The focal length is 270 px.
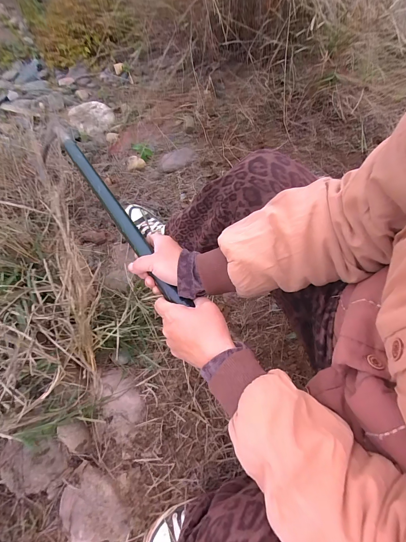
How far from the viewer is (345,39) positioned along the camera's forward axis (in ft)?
2.28

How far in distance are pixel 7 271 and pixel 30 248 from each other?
6.5 centimetres

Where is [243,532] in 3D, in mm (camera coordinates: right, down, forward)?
(35, 221, 233)

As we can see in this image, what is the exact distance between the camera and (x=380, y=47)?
67.1 centimetres

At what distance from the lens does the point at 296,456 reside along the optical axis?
214 millimetres

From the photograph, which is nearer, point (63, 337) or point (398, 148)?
point (398, 148)

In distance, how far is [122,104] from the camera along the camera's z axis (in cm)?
104.4

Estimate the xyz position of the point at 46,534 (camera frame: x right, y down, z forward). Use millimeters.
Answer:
(-295, 497, 527)

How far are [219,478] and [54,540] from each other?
32.9 cm

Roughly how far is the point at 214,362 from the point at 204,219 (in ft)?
0.94

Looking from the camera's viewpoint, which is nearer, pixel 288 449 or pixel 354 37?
pixel 288 449

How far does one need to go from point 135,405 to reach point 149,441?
8.1 centimetres

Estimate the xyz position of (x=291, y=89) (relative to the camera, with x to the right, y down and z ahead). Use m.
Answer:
(0.318, -0.651, 0.950)

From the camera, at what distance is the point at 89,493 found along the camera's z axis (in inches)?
21.76

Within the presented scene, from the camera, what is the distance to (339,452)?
0.22 meters

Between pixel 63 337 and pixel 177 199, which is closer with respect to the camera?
pixel 63 337

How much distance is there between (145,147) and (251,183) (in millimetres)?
688

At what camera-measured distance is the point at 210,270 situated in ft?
1.11

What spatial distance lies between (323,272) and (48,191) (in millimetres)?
822

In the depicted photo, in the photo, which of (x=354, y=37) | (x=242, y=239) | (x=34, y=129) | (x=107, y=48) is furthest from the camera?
(x=107, y=48)

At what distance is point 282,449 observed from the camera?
21.8 cm

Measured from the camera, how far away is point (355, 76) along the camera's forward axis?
0.69 meters

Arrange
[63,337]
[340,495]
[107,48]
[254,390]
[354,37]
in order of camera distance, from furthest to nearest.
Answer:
[107,48], [354,37], [63,337], [254,390], [340,495]
